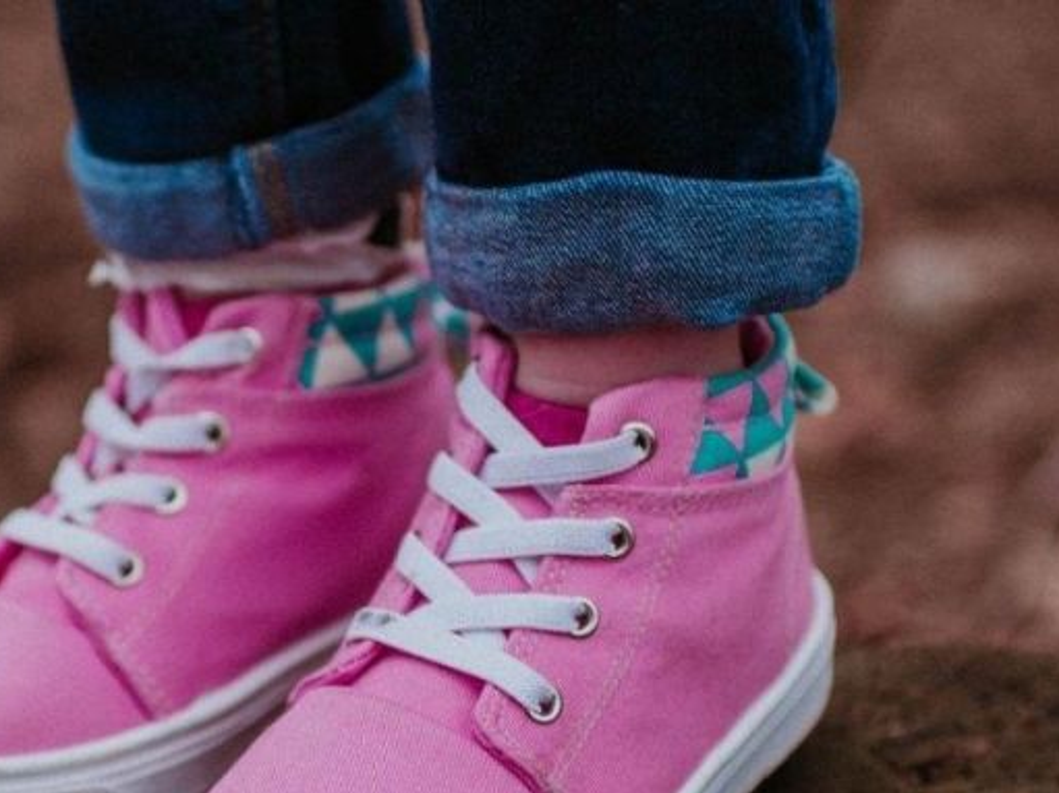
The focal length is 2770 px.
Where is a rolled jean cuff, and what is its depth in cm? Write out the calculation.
Position in the image: (643, 249)
Edge pixels: (430, 253), (859, 241)
Span in pixels = √((859 - 430)² + (253 - 241)²) = 429 px
Real span ≈ 9.1 cm
Distance from the camera = focal length × real span / span in pixels = 2770 × 9.1 / 429 = 58.8 cm
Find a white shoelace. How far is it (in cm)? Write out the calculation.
Position in the image: (508, 539)
Edge pixels: (454, 667), (560, 446)
Span in pixels = √((560 - 454)² + (667 - 446)²) = 245 px
Real span ≈ 5.4 cm
Distance from the camera = focal length × real span / span in pixels = 2770 × 5.4 / 245 = 61.1 cm
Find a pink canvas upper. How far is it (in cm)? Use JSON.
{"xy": [469, 748], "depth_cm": 59.5}
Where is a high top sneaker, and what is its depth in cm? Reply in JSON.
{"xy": [521, 713], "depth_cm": 59.9}
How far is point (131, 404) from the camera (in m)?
0.688
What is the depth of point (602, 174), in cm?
58.1
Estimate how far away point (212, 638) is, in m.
0.665
